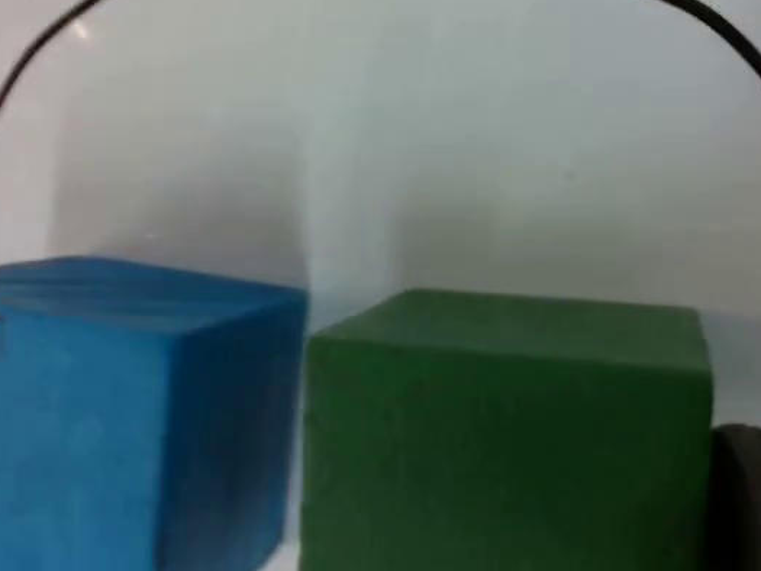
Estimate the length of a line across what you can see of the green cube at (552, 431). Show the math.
Actual span ≈ 5.0 cm
Edge pixels: (305, 431), (708, 431)
Span in pixels = 708 - 305 = 403 px
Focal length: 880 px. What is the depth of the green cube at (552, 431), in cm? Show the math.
Depth = focal length * actual span / span in pixels = 880 * 5.0 / 403 = 10.9 cm
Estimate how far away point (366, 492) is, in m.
0.113
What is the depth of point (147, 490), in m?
0.122
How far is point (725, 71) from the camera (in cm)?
14.7
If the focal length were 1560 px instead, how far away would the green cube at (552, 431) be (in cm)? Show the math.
Depth = focal length * actual span / span in pixels = 1560 * 5.0 / 403 = 19.4 cm
